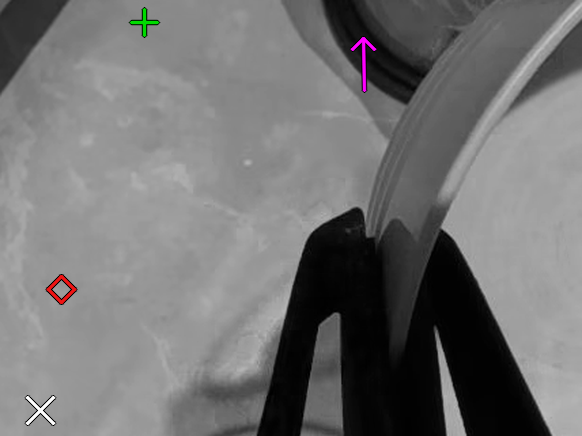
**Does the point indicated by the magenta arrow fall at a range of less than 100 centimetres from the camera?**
Yes

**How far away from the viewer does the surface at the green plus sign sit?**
71.5 centimetres

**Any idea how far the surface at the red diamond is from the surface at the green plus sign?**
22.2 centimetres

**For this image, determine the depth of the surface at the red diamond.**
68.2 centimetres

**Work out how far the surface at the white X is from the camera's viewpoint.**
66.5 centimetres

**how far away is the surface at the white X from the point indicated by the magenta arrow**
37.8 centimetres

